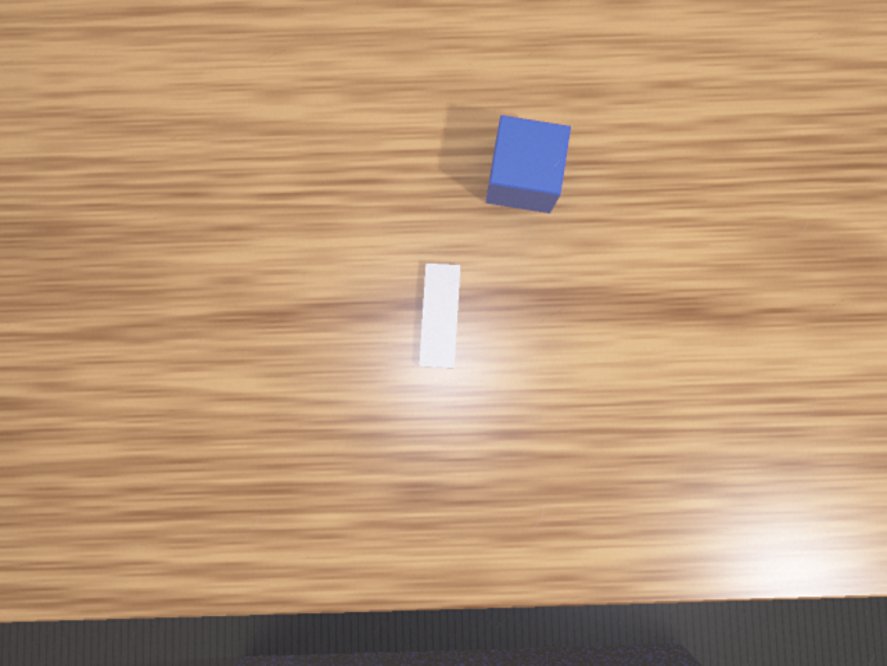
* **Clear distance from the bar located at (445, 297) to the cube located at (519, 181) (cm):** 5.1 centimeters
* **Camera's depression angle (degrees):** 85 deg
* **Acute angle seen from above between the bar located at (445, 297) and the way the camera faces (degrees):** 7 deg
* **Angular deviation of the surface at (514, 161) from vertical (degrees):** 90 deg
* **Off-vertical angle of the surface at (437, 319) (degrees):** 90 deg
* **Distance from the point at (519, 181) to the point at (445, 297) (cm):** 9.6 centimeters
